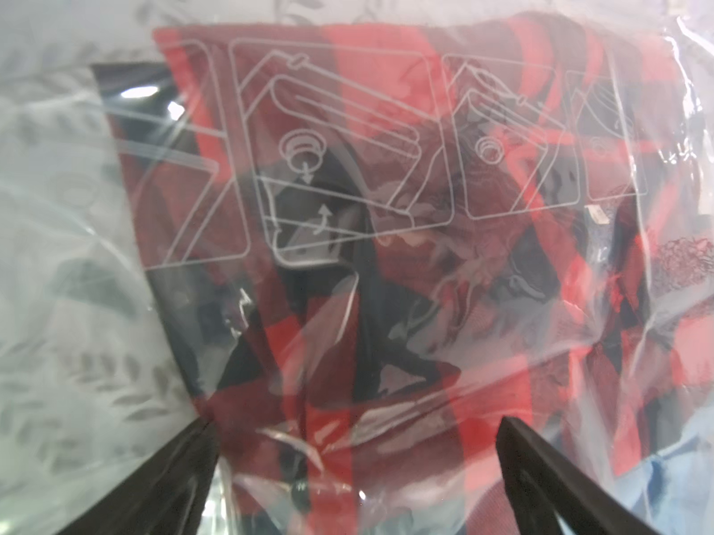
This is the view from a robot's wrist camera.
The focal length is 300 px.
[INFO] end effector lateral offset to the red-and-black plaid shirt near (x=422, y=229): right: 0.022 m
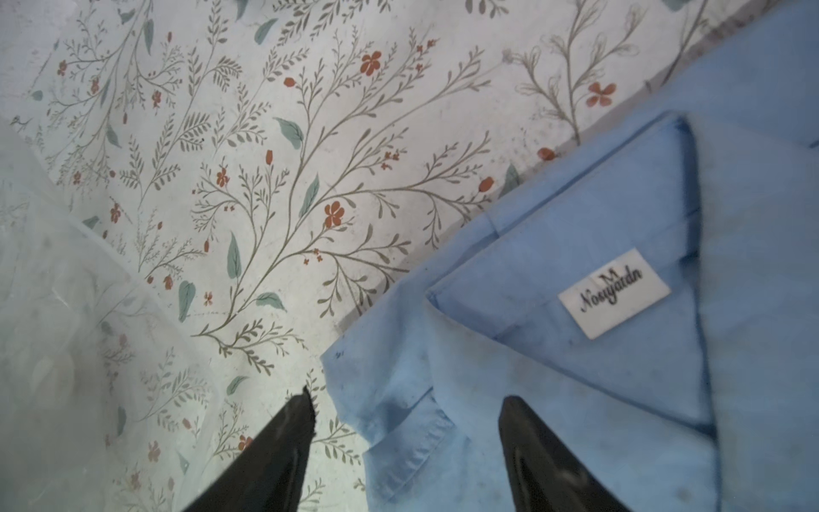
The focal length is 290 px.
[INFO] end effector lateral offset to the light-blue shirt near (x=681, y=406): right: 0.102 m
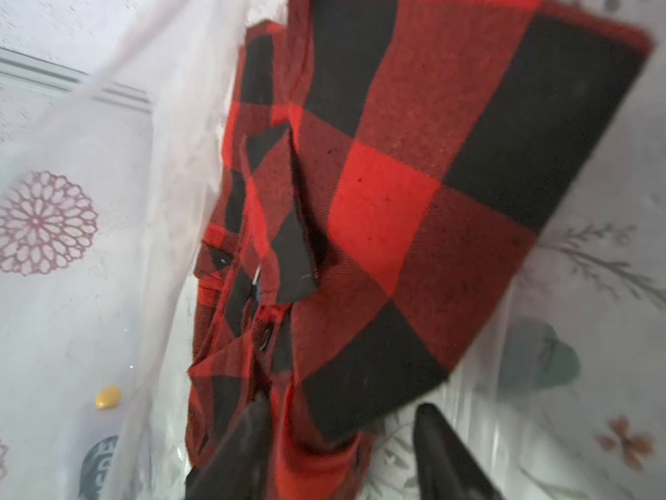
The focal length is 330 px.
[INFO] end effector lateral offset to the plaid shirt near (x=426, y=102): right: 0.020 m
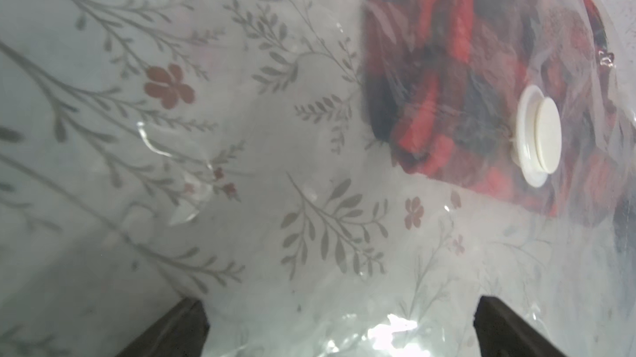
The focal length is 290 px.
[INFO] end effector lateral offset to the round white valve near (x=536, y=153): right: 0.121 m
